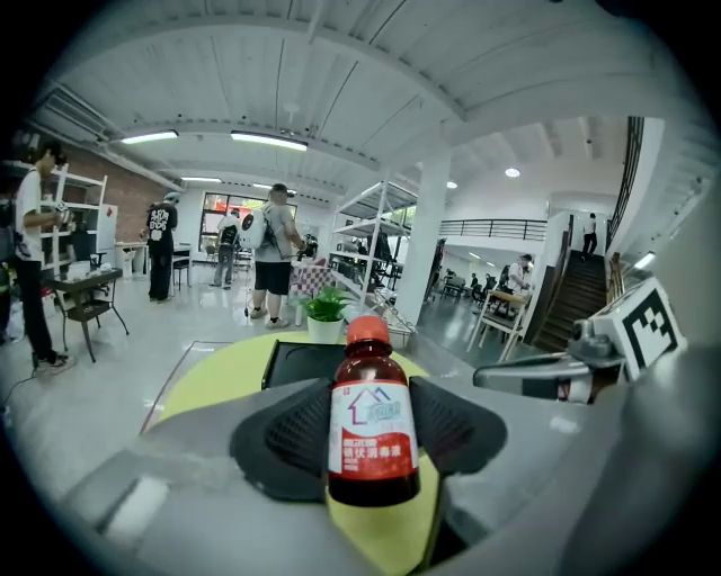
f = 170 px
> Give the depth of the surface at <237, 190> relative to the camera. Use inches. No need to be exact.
About 150 inches from the camera.
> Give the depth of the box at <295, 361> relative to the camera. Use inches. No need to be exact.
About 12 inches from the camera.
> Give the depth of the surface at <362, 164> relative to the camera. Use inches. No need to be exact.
About 100 inches from the camera.
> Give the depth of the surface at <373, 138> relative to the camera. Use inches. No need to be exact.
About 79 inches from the camera.
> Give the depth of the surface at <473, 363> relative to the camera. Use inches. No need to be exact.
About 54 inches from the camera.
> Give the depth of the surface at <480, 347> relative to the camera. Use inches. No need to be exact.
About 65 inches from the camera.
